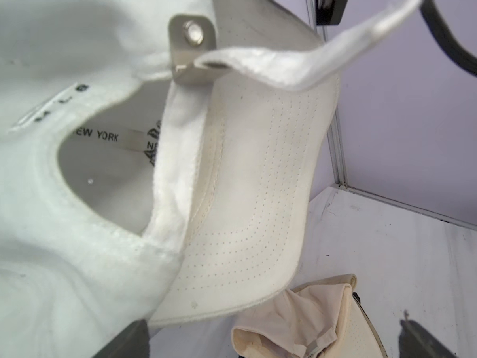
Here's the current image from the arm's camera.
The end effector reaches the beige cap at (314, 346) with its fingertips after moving 5.7 cm to the right, 29.3 cm down and 19.1 cm forward.
